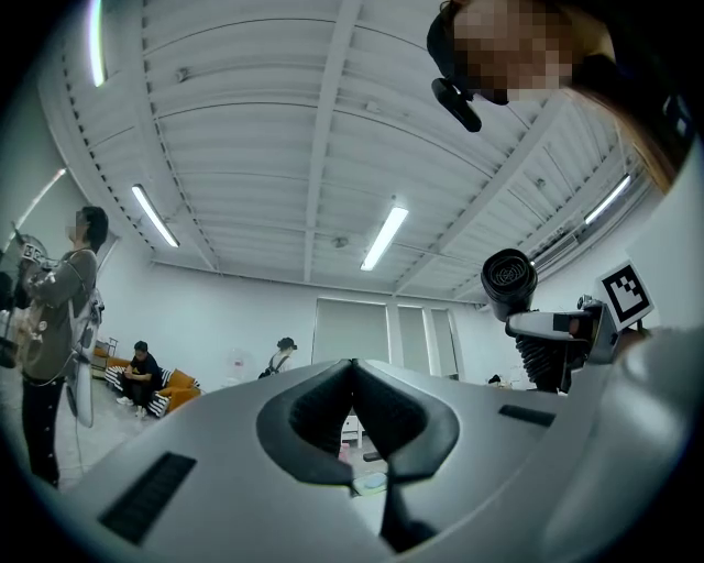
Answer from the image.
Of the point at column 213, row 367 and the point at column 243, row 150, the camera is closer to the point at column 243, row 150.
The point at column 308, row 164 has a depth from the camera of 164 cm.
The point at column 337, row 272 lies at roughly 367 cm from the camera.
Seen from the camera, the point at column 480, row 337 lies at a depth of 444 cm.
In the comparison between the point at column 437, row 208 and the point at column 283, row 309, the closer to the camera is the point at column 437, row 208.
